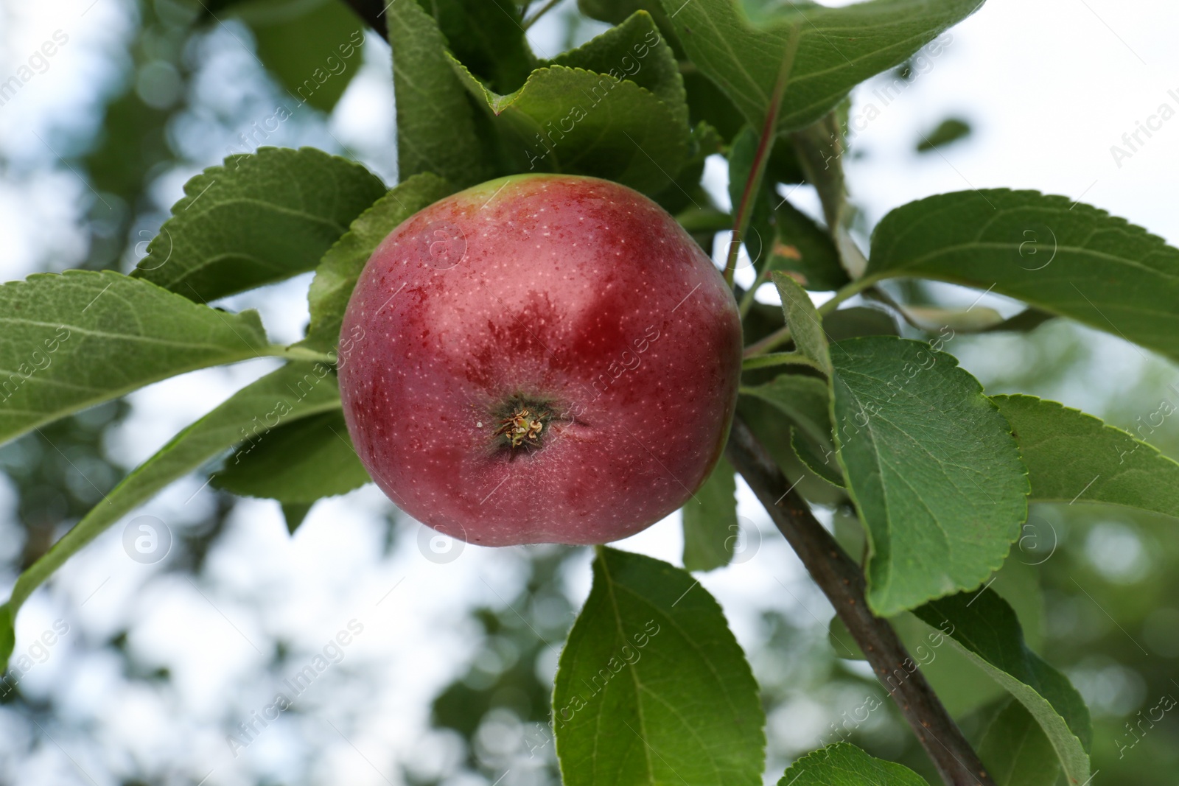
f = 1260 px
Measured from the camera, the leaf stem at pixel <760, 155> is 0.27 metres away.
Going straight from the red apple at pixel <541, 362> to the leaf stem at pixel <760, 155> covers 0.08 metres.
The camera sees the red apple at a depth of 0.22 metres.
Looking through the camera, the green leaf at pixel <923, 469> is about 0.21 metres away.
